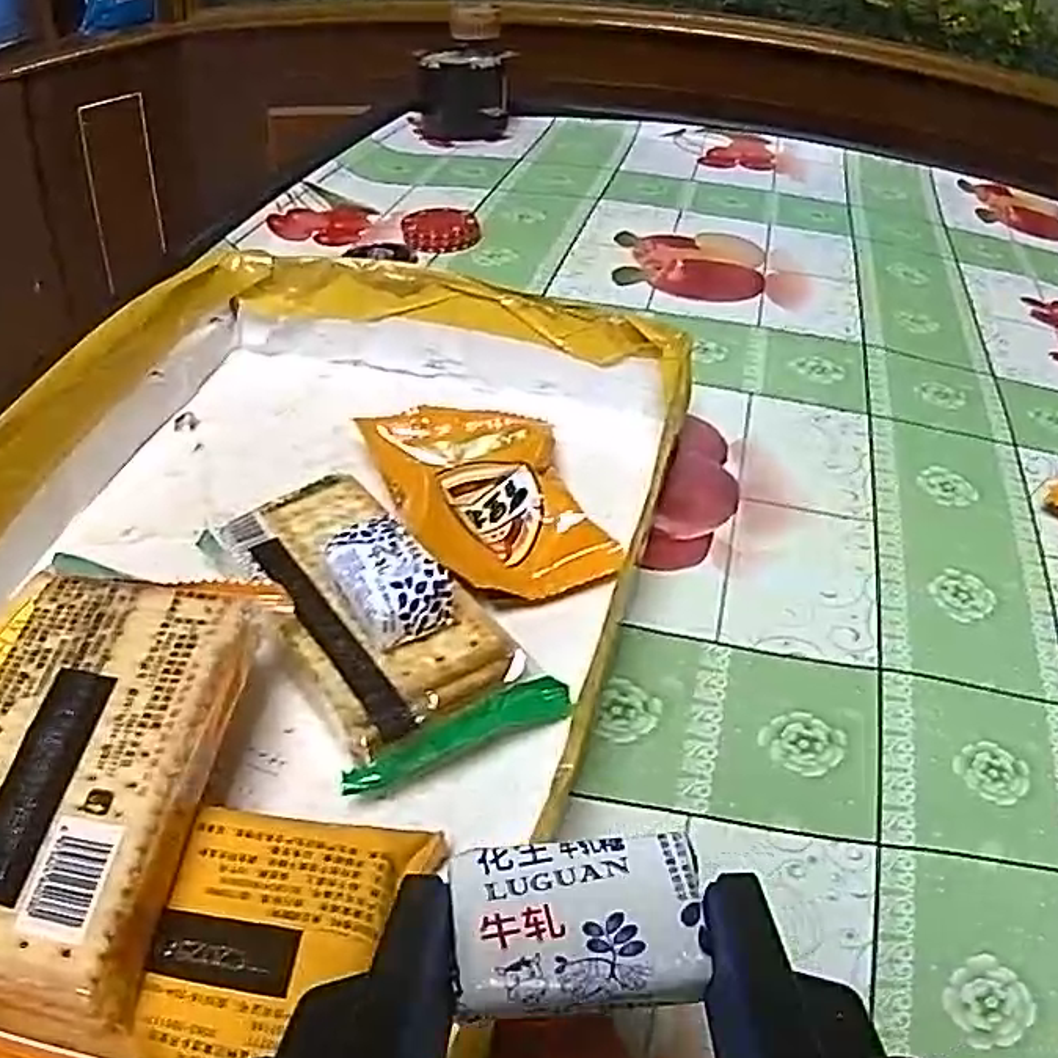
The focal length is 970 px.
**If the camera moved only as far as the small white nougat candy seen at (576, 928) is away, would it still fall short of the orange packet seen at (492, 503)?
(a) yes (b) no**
a

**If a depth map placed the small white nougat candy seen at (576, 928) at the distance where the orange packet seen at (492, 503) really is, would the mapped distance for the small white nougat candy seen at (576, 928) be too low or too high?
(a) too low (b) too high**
b

